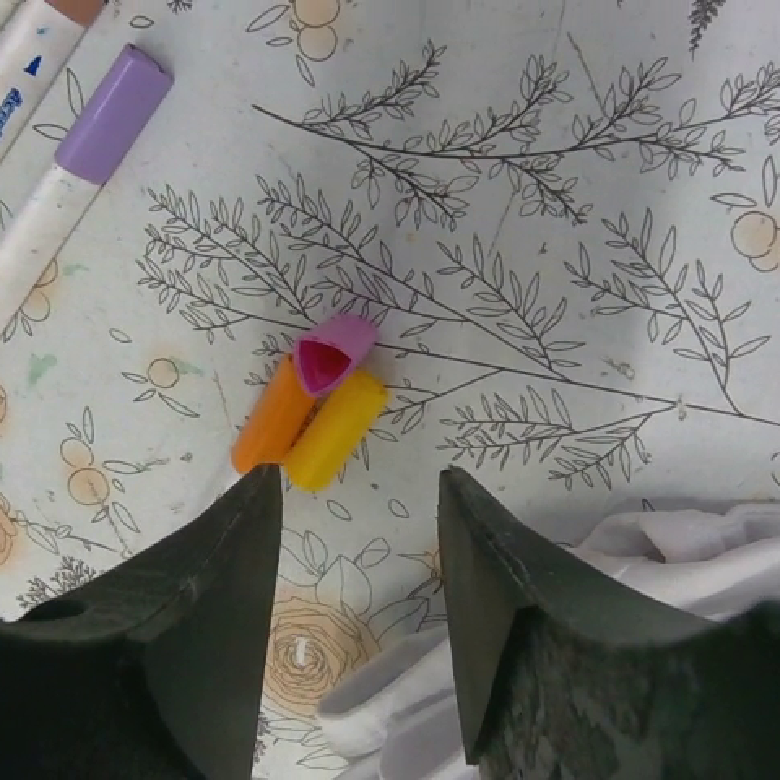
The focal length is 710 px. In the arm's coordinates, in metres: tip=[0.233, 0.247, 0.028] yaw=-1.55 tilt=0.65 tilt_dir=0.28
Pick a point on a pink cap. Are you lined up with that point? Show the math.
Pink cap: at (333, 345)
Where the gripper would land if lowered straight down: (380, 440)
Gap right in the image ≈ -0.004 m
Gap up in the image ≈ 0.029 m
Image right, in the arm's axes = (cos(yaw), sin(yaw)) = (cos(-1.55), sin(-1.55)) = (0.021, -1.000)
Image up, in the arm's axes = (-sin(yaw), cos(yaw)) = (1.000, 0.021)
Move = gap right · image right + gap up · image up = -0.004 · (0.021, -1.000) + 0.029 · (1.000, 0.021) = (0.029, 0.005) m
Goal = tip + move = (0.233, 0.247) + (0.029, 0.005) = (0.262, 0.252) m
Distance to move = √(0.029² + 0.005²) = 0.029 m
Lined up (within 0.02 m)? 0.029 ≥ 0.02, so no
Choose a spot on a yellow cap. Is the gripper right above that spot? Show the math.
Yellow cap: at (353, 407)
Where the gripper would land if lowered straight down: (380, 440)
Gap right in the image ≈ -0.005 m
Gap up in the image ≈ 0.010 m
Image right, in the arm's axes = (cos(yaw), sin(yaw)) = (cos(-1.55), sin(-1.55)) = (0.021, -1.000)
Image up, in the arm's axes = (-sin(yaw), cos(yaw)) = (1.000, 0.021)
Move = gap right · image right + gap up · image up = -0.005 · (0.021, -1.000) + 0.010 · (1.000, 0.021) = (0.010, 0.005) m
Goal = tip + move = (0.233, 0.247) + (0.010, 0.005) = (0.243, 0.252) m
Distance to move = √(0.010² + 0.005²) = 0.011 m
Lined up (within 0.02 m)? 0.011 < 0.02, so yes
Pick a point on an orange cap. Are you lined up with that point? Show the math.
Orange cap: at (272, 429)
Where the gripper would land if lowered straight down: (380, 440)
Gap right in the image ≈ -0.025 m
Gap up in the image ≈ 0.005 m
Image right, in the arm's axes = (cos(yaw), sin(yaw)) = (cos(-1.55), sin(-1.55)) = (0.021, -1.000)
Image up, in the arm's axes = (-sin(yaw), cos(yaw)) = (1.000, 0.021)
Move = gap right · image right + gap up · image up = -0.025 · (0.021, -1.000) + 0.005 · (1.000, 0.021) = (0.004, 0.025) m
Goal = tip + move = (0.233, 0.247) + (0.004, 0.025) = (0.237, 0.272) m
Distance to move = √(0.004² + 0.025²) = 0.025 m
Lined up (within 0.02 m)? 0.025 ≥ 0.02, so no
